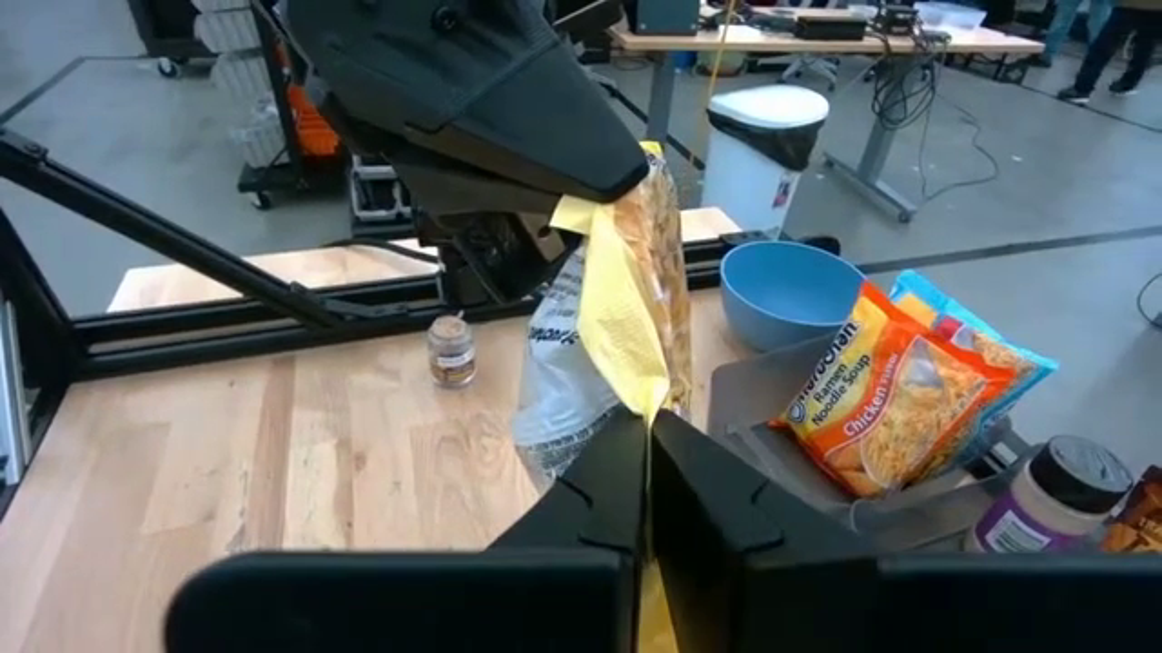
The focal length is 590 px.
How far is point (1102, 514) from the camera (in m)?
0.351
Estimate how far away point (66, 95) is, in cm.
326.1
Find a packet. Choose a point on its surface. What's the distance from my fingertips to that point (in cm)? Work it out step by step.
Where the fingertips would meet: pixel (639, 430), depth ≈ 10.9 cm
Packet: pixel (897, 389), depth ≈ 42.8 cm
Forward = object depth - fingertip depth = 42.8 - 10.9 = 31.9 cm
Right of the fingertips ≈ 22.1 cm
Down from the fingertips ≈ 2.5 cm
Total distance = √(forward² + right² + down²) = √(31.9² + 22.1² + 2.5²) = 38.9 cm
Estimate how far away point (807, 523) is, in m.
0.062
